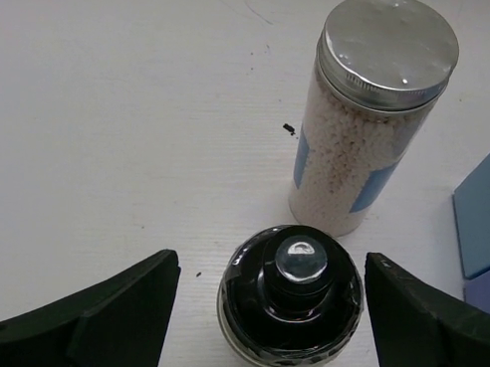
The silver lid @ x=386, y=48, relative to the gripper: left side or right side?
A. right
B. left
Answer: A
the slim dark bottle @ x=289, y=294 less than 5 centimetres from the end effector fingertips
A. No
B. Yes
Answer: B
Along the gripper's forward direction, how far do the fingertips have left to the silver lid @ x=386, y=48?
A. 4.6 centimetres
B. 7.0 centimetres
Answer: B
